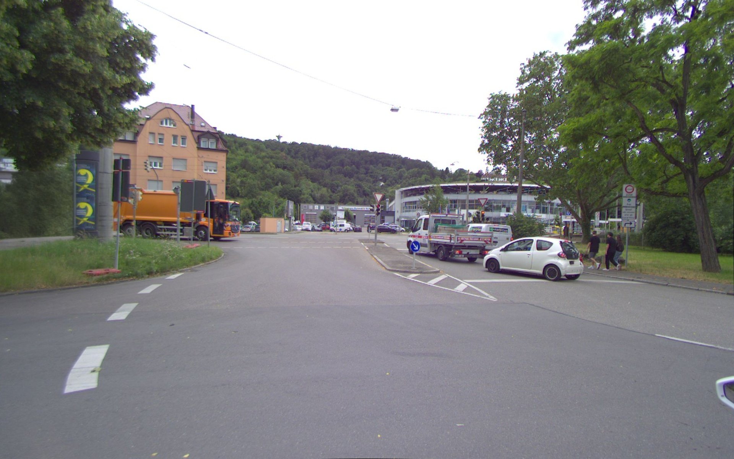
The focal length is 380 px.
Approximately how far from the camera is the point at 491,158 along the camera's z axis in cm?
3888

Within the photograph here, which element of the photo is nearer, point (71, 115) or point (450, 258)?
point (71, 115)

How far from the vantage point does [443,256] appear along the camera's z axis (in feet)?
62.0

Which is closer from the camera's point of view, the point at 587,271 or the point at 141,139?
the point at 587,271

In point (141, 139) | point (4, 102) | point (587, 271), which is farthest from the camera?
point (141, 139)

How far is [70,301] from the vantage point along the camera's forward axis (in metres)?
7.20

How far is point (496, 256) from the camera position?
47.6 ft

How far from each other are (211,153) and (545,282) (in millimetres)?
53850

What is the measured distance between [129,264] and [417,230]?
14104 mm

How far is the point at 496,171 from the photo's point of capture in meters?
40.2

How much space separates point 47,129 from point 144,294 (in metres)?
6.56

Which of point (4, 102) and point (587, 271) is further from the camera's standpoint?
point (587, 271)

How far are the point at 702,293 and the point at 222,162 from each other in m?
56.3

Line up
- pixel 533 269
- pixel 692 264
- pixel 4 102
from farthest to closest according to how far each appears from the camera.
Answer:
pixel 692 264 > pixel 533 269 > pixel 4 102

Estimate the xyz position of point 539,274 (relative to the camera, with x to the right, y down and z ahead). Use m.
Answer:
(6.02, 1.45, 13.36)

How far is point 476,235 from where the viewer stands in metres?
18.0

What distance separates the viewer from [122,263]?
38.0 feet

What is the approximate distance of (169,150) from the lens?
2082 inches

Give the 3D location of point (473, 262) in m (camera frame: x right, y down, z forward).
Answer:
(4.63, 1.31, 16.86)

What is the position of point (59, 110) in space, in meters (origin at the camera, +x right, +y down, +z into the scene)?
(-7.30, -2.75, 8.86)

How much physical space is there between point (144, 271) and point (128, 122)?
4.38 meters

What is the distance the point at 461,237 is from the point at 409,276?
7137 millimetres

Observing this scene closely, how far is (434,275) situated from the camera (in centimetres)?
1183
